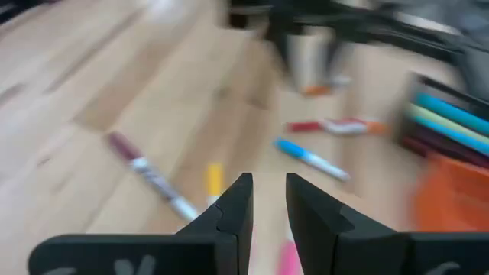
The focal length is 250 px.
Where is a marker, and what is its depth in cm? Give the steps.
Location: (289, 147)
Endpoints: (276, 141), (349, 177)
Size in pixels = sqrt((349 - 276)**2 + (177 - 141)**2) = 81 px
Actual size ~ 9.8 cm
Depth = focal length * actual size / size in pixels = 250 * 9.8 / 81 = 30.2 cm
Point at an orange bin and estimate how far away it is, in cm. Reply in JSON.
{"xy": [455, 187], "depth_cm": 27.7}
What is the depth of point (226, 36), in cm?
42.3
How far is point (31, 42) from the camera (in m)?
0.338
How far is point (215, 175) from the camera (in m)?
0.265
